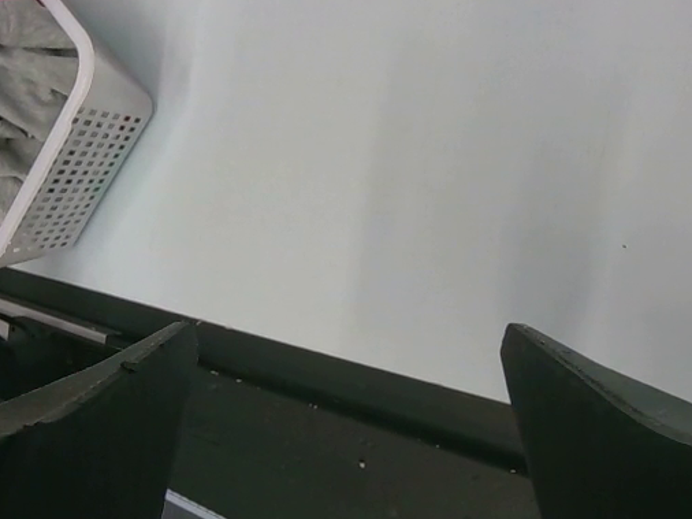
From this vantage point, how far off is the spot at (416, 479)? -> Roughly 371 millimeters.
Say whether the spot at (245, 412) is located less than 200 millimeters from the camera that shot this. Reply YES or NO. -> NO.
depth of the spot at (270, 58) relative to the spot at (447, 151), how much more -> Roughly 83 millimeters.
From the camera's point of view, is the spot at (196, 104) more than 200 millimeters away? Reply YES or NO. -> YES.
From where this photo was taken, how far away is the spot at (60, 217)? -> Roughly 511 millimeters.
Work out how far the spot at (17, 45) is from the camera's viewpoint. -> Roughly 428 millimeters.
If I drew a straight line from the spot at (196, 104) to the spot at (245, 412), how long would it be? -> Roughly 282 millimeters.
